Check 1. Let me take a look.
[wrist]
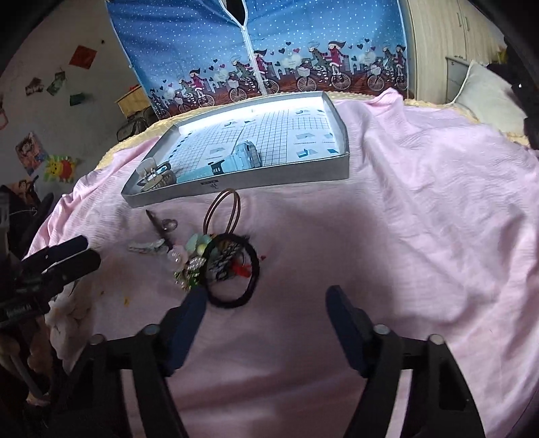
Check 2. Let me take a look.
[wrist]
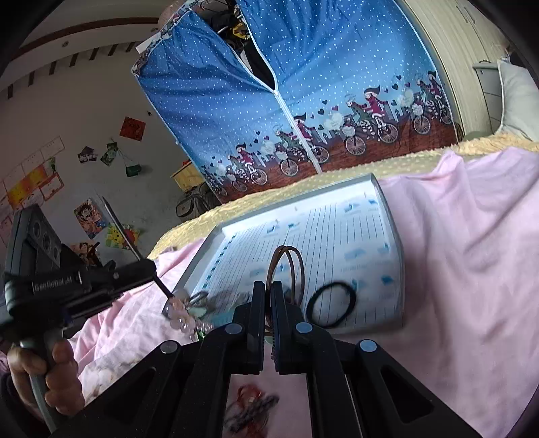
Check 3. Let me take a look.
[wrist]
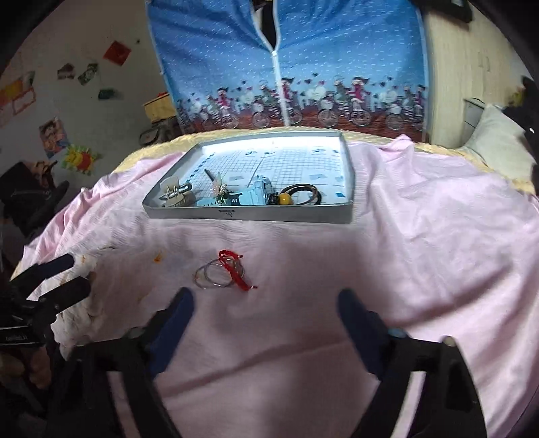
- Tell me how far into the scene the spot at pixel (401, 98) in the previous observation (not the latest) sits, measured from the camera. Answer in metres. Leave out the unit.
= 0.587
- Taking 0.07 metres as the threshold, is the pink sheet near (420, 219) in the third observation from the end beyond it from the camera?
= yes
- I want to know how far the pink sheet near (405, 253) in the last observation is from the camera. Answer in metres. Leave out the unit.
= 0.187
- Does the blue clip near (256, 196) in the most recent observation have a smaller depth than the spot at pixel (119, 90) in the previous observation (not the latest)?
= yes
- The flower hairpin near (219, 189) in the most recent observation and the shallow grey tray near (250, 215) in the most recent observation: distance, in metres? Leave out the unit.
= 0.062
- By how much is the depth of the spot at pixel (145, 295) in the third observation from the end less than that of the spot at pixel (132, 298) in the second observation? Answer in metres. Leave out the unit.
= 0.265
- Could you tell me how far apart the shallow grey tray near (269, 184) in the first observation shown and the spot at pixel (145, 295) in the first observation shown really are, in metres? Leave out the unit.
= 0.174
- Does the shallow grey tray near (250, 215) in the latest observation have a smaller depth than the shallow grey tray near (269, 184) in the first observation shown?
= no
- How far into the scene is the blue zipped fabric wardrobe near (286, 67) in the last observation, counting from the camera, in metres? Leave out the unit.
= 0.763
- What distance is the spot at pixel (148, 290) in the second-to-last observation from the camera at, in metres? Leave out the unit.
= 0.405
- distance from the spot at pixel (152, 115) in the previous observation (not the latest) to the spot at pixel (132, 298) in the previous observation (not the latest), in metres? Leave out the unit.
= 2.833
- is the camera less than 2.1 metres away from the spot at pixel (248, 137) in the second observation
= yes
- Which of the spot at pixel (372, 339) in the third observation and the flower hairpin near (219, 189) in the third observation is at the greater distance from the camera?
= flower hairpin near (219, 189) in the third observation
